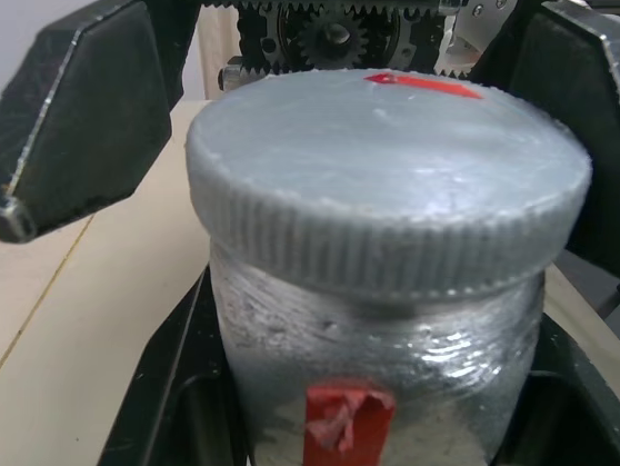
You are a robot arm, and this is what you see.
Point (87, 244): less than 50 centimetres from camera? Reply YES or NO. YES
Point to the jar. (373, 373)
